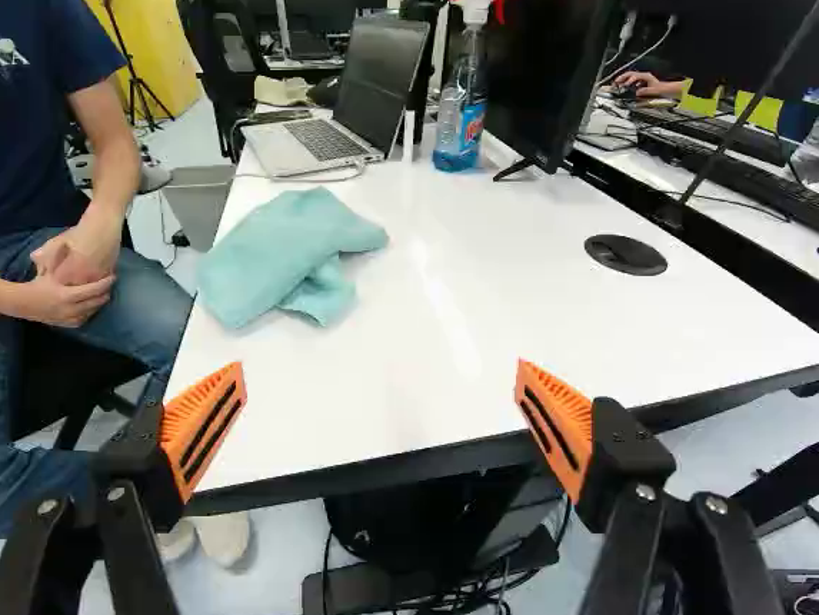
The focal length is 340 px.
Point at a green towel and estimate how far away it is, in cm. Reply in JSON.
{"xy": [278, 259], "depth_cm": 35.7}
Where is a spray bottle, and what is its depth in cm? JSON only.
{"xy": [462, 116], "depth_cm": 56.7}
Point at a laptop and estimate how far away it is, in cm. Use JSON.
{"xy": [385, 46], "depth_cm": 66.3}
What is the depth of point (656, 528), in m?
0.09
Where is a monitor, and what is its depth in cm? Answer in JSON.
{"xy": [548, 49], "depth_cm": 48.0}
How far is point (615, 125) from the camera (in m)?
0.82
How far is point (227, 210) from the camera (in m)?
0.50
